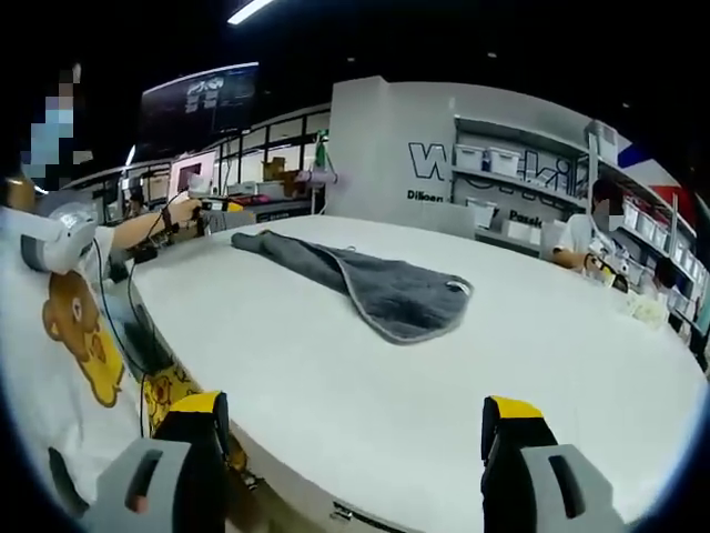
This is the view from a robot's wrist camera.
**Question:** What's the range from the camera to point (270,122), in feet? Digits only.
**Answer:** 12.3

**Question:** quick check: point (426,444) or point (193,191) closer to cam?
**Answer:** point (426,444)

**Question:** Need the farther of point (524,237) and point (371,204) from the camera.
**Answer:** point (371,204)

**Question:** Which of point (352,281) and point (529,250) is at the greater distance from the camera?
**Answer:** point (529,250)

**Question:** Compute the norm of the vector from point (524,237) to point (529,250). Report lengths in feet. Digits only.
**Answer:** 1.3

**Question:** Taking depth into account, what's the distance between point (426,444) and point (193,191), in feet? Digits only.
**Answer:** 2.5

